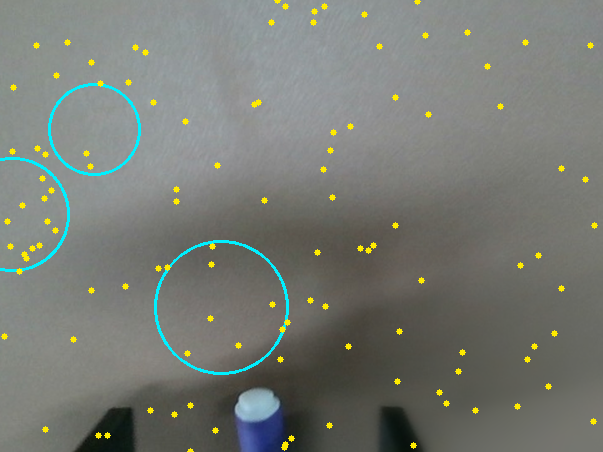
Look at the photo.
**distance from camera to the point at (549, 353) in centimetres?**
16.0

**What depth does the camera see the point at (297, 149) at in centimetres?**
14.8

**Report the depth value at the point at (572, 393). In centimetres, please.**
16.3

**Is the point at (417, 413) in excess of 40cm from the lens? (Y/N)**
N.

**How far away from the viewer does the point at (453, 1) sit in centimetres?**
14.3

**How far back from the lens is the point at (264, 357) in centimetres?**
15.8

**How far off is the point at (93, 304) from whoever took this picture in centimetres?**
15.4

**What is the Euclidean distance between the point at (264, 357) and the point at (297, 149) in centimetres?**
6.8

